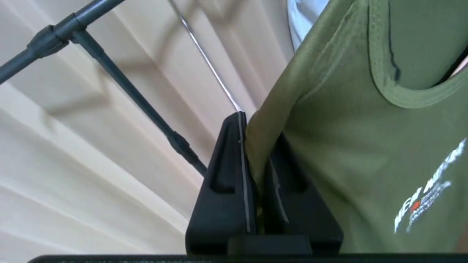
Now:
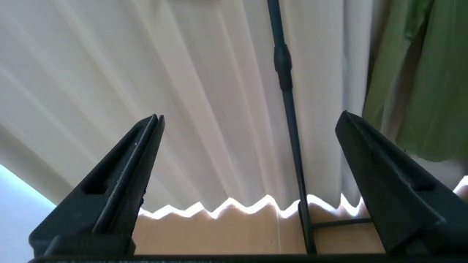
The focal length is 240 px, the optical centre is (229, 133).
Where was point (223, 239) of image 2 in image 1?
out of view
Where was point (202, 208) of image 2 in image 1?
out of view
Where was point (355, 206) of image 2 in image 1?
hidden
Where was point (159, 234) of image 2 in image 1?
out of view
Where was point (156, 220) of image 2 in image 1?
out of view
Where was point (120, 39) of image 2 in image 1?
[29, 157]
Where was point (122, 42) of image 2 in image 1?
[33, 159]
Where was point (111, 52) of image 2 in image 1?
[25, 170]
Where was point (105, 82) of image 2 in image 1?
[30, 198]
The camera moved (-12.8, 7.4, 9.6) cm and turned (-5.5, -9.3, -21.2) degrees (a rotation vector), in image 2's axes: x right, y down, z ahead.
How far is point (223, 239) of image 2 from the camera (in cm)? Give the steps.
In image 1: out of view, so can't triangulate
Estimated depth ≈ 117.2 cm
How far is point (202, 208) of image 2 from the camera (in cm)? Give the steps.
In image 1: out of view, so can't triangulate
Estimated depth ≈ 131.3 cm
